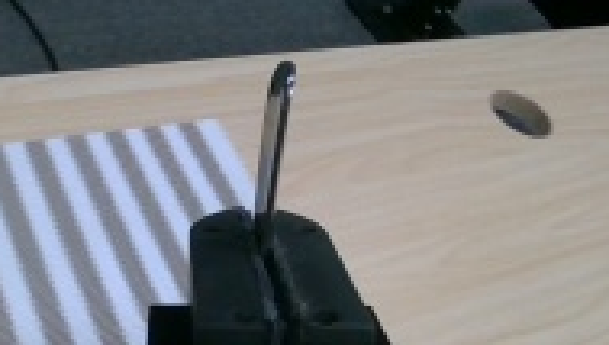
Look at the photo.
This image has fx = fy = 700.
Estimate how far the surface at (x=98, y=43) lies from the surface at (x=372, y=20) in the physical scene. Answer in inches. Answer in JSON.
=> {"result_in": 30.0}
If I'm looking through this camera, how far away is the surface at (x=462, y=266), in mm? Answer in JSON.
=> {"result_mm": 414}
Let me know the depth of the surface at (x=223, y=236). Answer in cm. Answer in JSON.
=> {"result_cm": 10.9}
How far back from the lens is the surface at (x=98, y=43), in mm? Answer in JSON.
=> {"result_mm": 1483}
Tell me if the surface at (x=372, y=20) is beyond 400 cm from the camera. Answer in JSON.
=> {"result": false}
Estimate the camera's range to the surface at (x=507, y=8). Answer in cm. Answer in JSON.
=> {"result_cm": 219.3}
